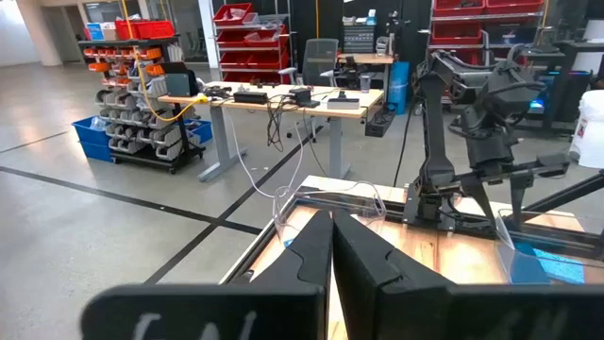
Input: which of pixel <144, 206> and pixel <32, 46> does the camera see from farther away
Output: Of pixel <144, 206> and pixel <32, 46>, the more remote from the camera is pixel <32, 46>.
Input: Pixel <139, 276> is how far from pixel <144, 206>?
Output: The direct distance between pixel <144, 206> and pixel <139, 276> works out to 0.84 m.
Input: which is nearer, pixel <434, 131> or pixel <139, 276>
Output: Checking pixel <434, 131> against pixel <139, 276>, the one with less depth is pixel <434, 131>.
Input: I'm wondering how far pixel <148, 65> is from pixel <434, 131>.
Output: Taking depth into account, pixel <434, 131> and pixel <148, 65> are 2.61 m apart.
